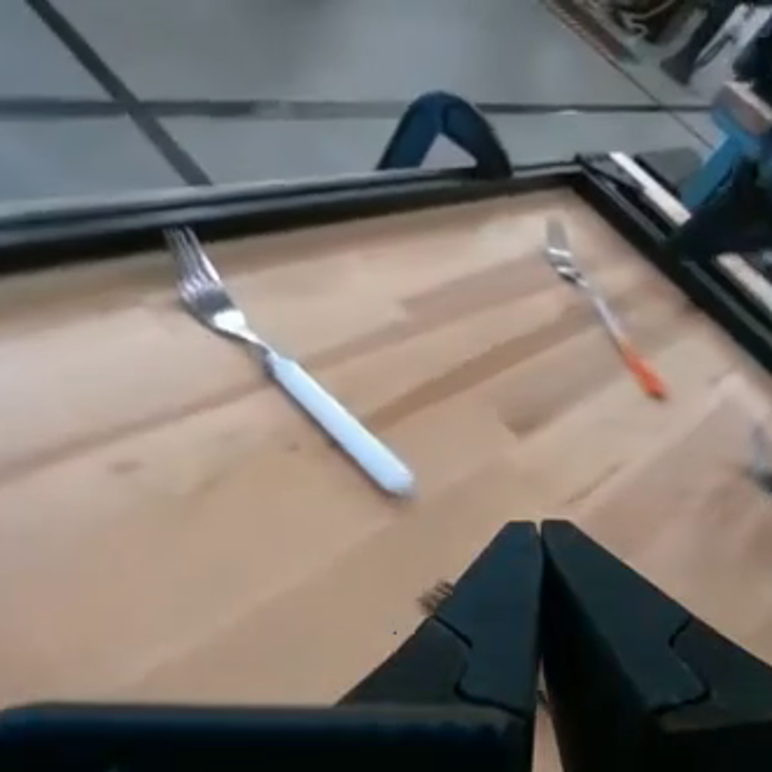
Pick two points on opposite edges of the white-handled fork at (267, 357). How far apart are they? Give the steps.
Physical span ≈ 16.8 cm
Opposite edges: (170, 250), (392, 493)
Span in the image = √((392 - 170)² + (493 - 250)²) = 329 px
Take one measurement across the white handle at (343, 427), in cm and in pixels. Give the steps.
Physical span ≈ 9.9 cm
Opposite edges: (268, 352), (410, 494)
Span in the image = √((410 - 268)² + (494 - 352)²) = 201 px
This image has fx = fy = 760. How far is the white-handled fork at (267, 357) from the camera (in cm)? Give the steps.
Distance = focal length × physical span / span in the image = 760 × 16.8 / 329 = 38.8 cm
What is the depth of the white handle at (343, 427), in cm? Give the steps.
Distance = focal length × physical span / span in the image = 760 × 9.9 / 201 = 37.4 cm
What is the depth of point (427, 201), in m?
0.55
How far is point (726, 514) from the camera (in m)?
0.49
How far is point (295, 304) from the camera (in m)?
0.41
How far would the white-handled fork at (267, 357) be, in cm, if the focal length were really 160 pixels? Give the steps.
Distance = focal length × physical span / span in the image = 160 × 16.8 / 329 = 8.2 cm
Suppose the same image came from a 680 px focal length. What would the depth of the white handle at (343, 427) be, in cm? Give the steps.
Distance = focal length × physical span / span in the image = 680 × 9.9 / 201 = 33.5 cm
